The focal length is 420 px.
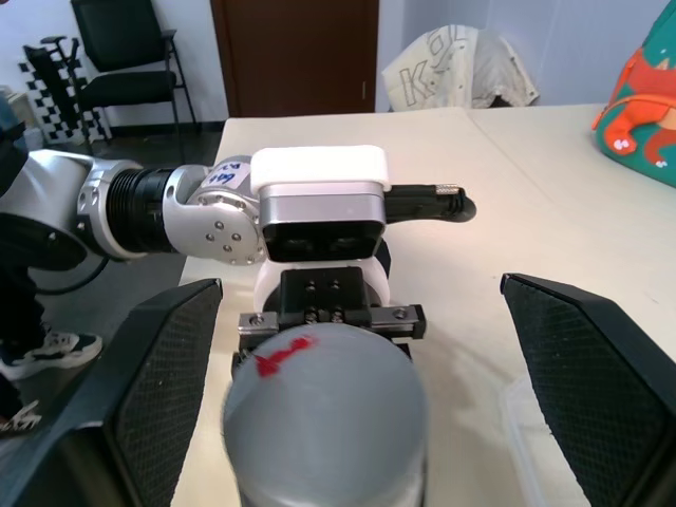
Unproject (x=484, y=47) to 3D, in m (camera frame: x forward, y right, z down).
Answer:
(1.227, 0.456, -0.618)

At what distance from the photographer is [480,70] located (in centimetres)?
118.2

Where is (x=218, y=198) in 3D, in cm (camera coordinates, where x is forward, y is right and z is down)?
(23.3, -6.3, -3.1)

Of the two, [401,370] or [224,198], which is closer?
[401,370]

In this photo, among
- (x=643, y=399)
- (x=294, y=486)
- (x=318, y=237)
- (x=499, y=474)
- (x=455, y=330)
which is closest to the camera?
(x=643, y=399)

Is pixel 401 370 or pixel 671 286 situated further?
pixel 671 286

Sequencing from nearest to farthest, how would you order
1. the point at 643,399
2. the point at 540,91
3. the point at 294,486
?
the point at 643,399, the point at 294,486, the point at 540,91

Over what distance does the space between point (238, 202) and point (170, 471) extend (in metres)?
0.176

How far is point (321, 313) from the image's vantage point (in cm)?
15.7

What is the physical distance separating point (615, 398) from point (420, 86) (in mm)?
1466

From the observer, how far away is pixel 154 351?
6.6cm

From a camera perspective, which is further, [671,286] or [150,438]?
[671,286]

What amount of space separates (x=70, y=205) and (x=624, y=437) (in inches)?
11.39

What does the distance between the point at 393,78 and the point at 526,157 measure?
103.0 cm

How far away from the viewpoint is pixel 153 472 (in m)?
0.065

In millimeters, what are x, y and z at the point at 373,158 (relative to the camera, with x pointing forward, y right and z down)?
(135, 14, -31)

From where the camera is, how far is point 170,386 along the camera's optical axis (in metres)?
0.072

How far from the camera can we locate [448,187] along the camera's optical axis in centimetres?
17.0

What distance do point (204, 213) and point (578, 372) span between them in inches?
8.03

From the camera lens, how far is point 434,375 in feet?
0.917

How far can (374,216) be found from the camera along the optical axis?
133 mm

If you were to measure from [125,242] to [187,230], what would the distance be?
0.049 m

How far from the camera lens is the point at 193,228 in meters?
0.240
